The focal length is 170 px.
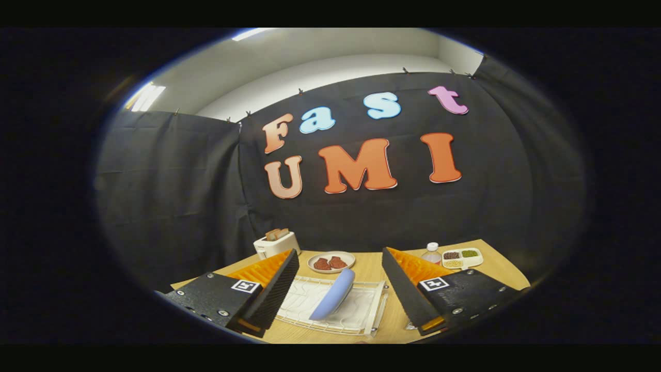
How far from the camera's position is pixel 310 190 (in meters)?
0.857

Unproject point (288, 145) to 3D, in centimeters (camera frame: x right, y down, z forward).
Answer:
(-26.4, -30.2, 89.3)

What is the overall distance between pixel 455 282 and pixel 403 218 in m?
0.674

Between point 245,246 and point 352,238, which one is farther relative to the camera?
point 245,246

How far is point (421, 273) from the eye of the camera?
3.48 inches

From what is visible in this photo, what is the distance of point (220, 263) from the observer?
2.725 ft

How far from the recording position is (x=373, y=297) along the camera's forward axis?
1.239 feet

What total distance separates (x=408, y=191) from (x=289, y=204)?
0.618 meters

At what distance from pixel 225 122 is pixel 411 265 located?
1.480m

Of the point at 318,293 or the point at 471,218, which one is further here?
the point at 471,218

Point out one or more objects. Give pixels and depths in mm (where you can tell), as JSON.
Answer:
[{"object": "beige plate", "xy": [331, 262], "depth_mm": 653}, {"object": "white wire dish rack", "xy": [374, 310]}, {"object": "white toaster", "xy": [276, 243], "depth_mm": 628}, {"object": "pale blue plate", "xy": [333, 300]}, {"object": "small bottle", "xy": [431, 253], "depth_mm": 375}]

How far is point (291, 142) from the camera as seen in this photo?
883 millimetres

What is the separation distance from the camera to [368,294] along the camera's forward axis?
0.410m

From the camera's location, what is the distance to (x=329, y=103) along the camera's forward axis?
777 millimetres

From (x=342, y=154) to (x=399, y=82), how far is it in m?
0.539

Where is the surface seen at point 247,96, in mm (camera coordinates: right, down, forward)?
(-769, -969, 1102)

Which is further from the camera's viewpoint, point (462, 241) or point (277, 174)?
point (277, 174)

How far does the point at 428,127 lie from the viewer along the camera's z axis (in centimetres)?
61.5
